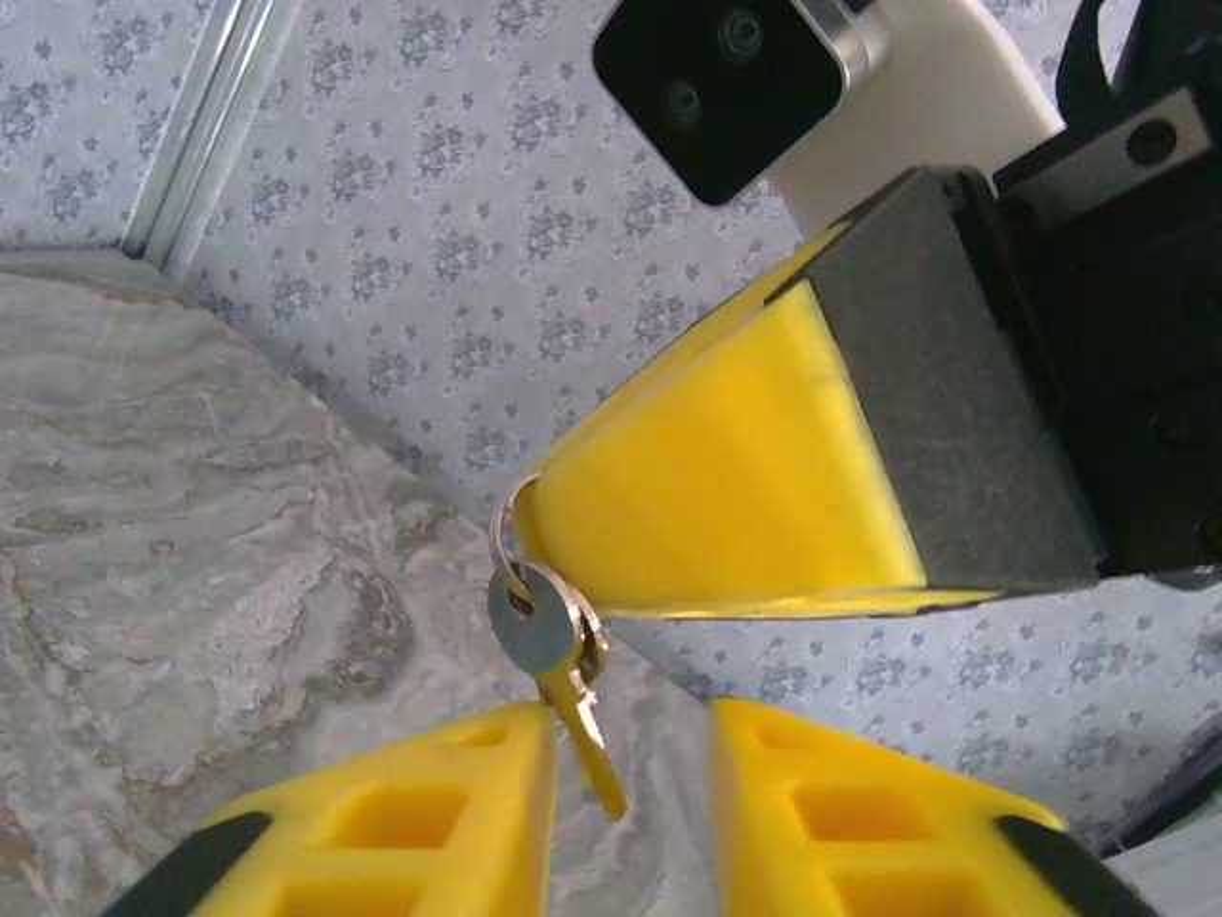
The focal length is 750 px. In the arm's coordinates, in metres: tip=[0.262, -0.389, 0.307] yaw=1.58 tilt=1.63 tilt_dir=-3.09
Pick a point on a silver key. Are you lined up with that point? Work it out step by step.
Silver key: pixel (520, 619)
Where the gripper would land, going straight down: (622, 736)
Error right in the picture ~ -0.019 m
Error up in the picture ~ 0.002 m
Picture right, in the arm's axes = (cos(yaw), sin(yaw)) = (cos(1.58), sin(1.58)) = (-0.009, 1.000)
Picture up, in the arm's axes = (-sin(yaw), cos(yaw)) = (-1.000, -0.009)
Move = error right * picture right + error up * picture up = -0.019 * (-0.009, 1.000) + 0.002 * (-1.000, -0.009) = (-0.002, -0.019) m
Target = tip + move = (0.262, -0.389) + (-0.002, -0.019) = (0.260, -0.408) m
Distance to move = sqrt((-0.002)**2 + (-0.019)**2) = 0.019 m
Lined up (within 0.02 m)? 0.019 < 0.02, so yes
